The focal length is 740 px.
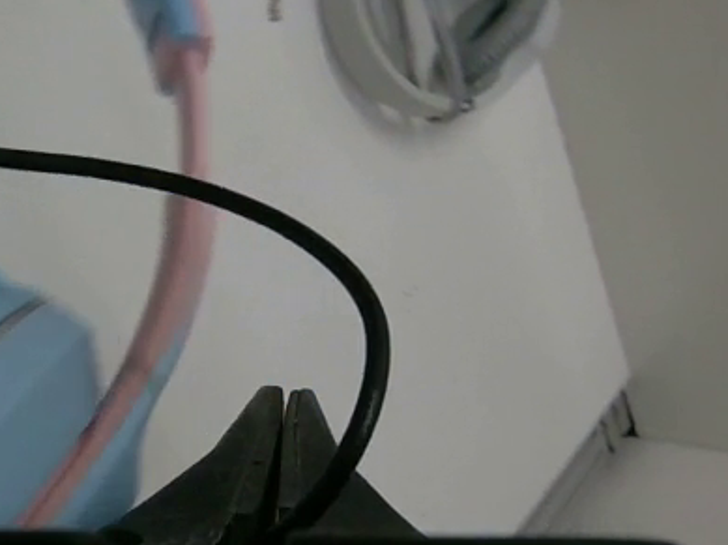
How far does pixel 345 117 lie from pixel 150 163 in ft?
0.588

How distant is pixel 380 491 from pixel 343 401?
0.300 ft

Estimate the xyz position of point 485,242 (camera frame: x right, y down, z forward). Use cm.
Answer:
(11.5, -2.8, 71.4)

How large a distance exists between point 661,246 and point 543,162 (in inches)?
6.20

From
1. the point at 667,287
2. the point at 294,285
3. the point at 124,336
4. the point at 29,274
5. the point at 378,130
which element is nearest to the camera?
the point at 29,274

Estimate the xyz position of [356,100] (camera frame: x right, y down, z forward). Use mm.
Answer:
(-7, -138, 598)

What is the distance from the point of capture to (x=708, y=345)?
2.721 ft

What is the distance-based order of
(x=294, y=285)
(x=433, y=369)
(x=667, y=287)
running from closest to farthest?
(x=294, y=285) → (x=433, y=369) → (x=667, y=287)

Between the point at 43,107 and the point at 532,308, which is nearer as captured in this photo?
the point at 43,107

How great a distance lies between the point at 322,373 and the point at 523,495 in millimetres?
310

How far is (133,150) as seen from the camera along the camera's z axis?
0.461 meters

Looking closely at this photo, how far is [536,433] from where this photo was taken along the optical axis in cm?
77.3

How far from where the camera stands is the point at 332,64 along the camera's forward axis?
580mm

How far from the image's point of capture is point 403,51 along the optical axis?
2.030 feet

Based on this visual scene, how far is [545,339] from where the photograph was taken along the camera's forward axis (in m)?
0.785

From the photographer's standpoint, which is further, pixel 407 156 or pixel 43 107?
pixel 407 156

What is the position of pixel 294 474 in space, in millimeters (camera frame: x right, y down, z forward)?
(-9, 26, 94)

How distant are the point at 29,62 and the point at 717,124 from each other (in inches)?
23.42

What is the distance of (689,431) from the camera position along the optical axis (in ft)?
2.964

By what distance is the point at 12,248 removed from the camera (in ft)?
1.333

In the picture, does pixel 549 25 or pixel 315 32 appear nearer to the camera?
pixel 315 32

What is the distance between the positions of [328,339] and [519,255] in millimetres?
266

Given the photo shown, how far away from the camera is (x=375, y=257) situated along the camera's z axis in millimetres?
610
